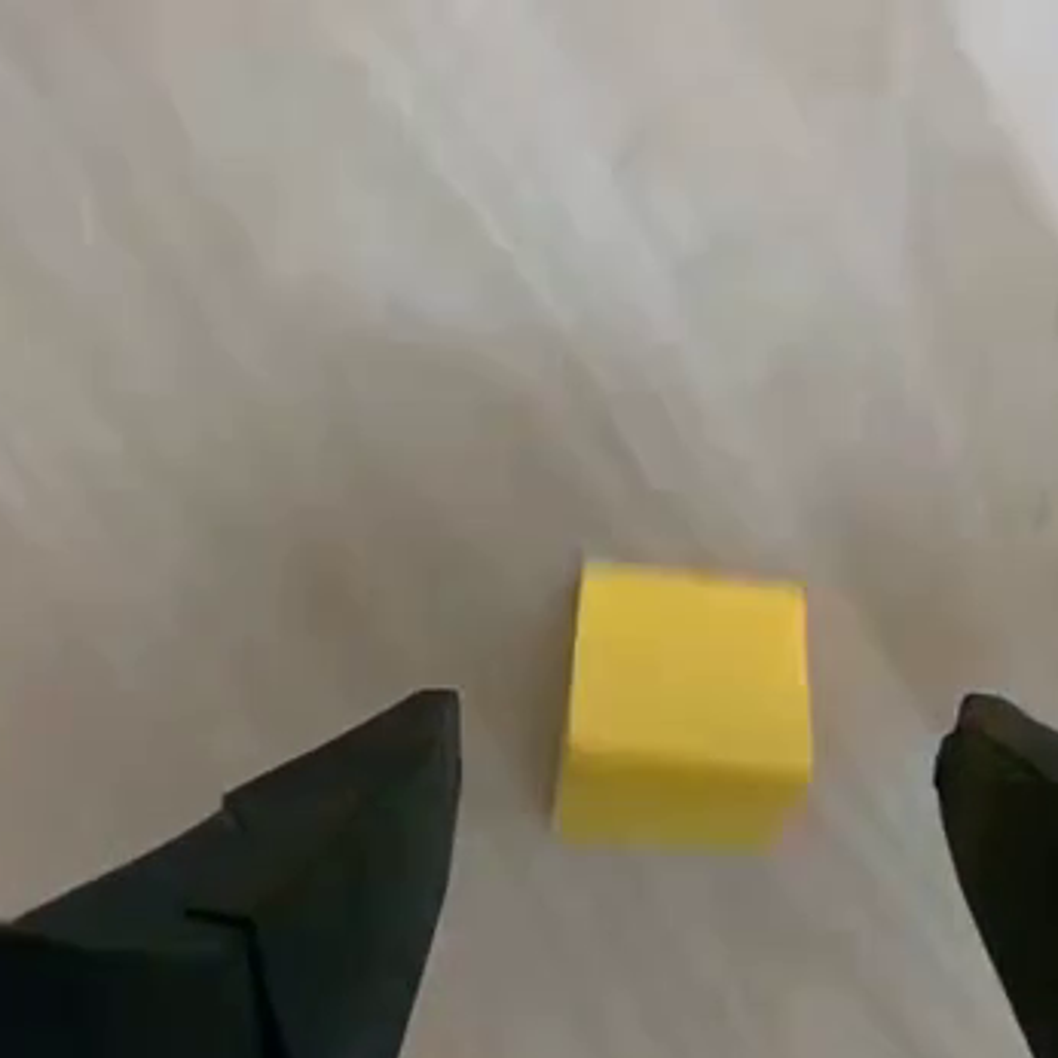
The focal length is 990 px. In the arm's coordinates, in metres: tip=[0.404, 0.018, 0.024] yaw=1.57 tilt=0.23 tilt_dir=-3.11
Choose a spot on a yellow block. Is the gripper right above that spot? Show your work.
Yellow block: pixel (686, 704)
Where the gripper would land: (694, 685)
Gap right in the image ~ -0.001 m
Gap up in the image ~ -0.003 m
Image right, in the arm's axes = (cos(yaw), sin(yaw)) = (cos(1.57), sin(1.57)) = (0.001, 1.000)
Image up, in the arm's axes = (-sin(yaw), cos(yaw)) = (-1.000, 0.001)
Move = gap right * image right + gap up * image up = -0.001 * (0.001, 1.000) + (-0.003) * (-1.000, 0.001) = (0.003, -0.001) m
New position = tip + move = (0.404, 0.018) + (0.003, -0.001) = (0.407, 0.017) m
Length of the move = sqrt(0.003**2 + (-0.001)**2) = 0.003 m
Lined up (within 0.02 m)? 0.003 < 0.02, so yes
